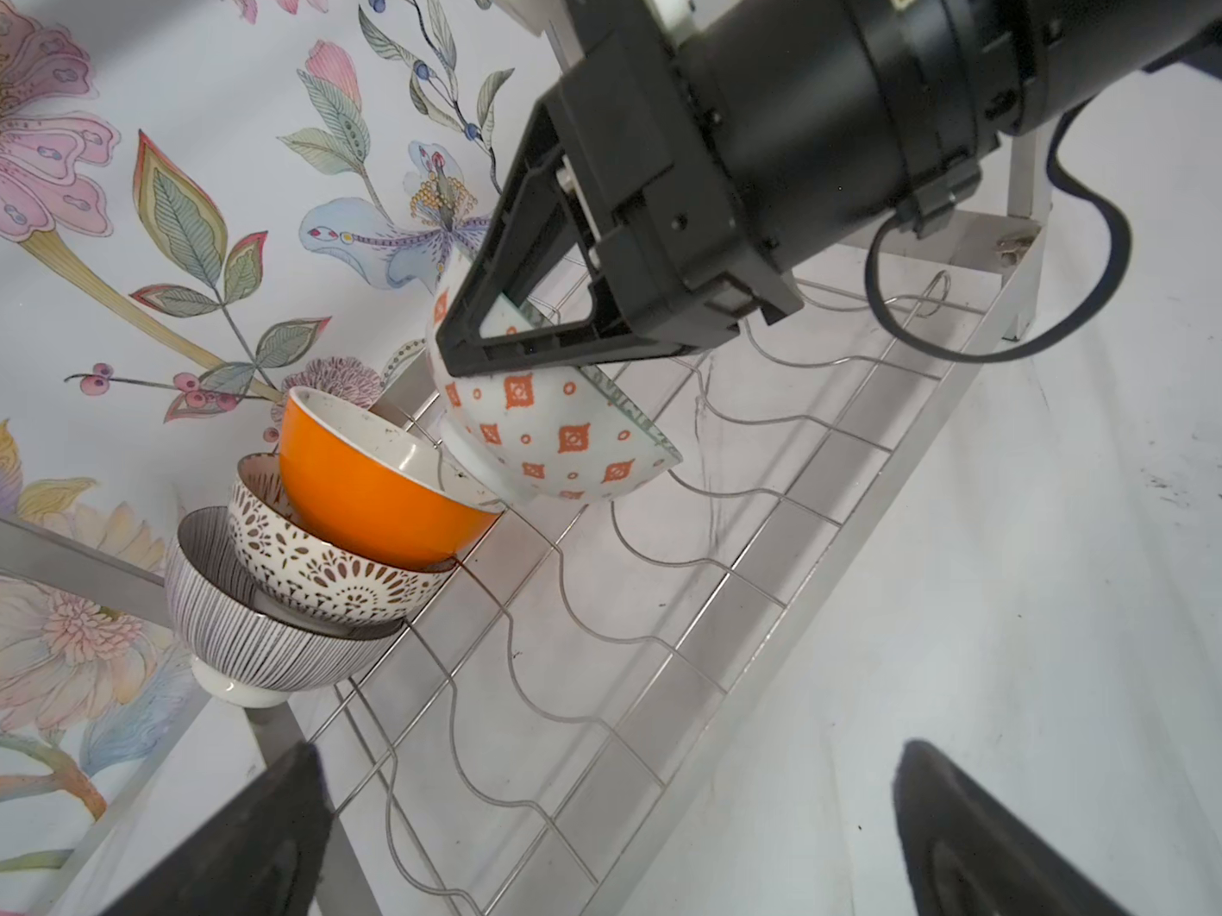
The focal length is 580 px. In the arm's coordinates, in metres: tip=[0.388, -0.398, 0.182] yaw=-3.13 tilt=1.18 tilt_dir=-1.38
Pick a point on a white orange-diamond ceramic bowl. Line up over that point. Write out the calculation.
White orange-diamond ceramic bowl: pixel (562, 445)
Spot straight below the gripper: (793, 871)
Error right in the picture ≈ -0.030 m
Error up in the picture ≈ 0.100 m
Picture right, in the arm's axes = (cos(yaw), sin(yaw)) = (cos(-3.13), sin(-3.13)) = (-1.000, -0.012)
Picture up, in the arm's axes = (-sin(yaw), cos(yaw)) = (0.012, -1.000)
Move = error right × picture right + error up × picture up = -0.030 × (-1.000, -0.012) + 0.100 × (0.012, -1.000) = (0.031, -0.100) m
Target = tip + move = (0.388, -0.398) + (0.031, -0.100) = (0.419, -0.498) m
Length of the move = √(0.031² + (-0.100)²) = 0.105 m
Lined up already (within 0.02 m)? 0.105 ≥ 0.02, so no
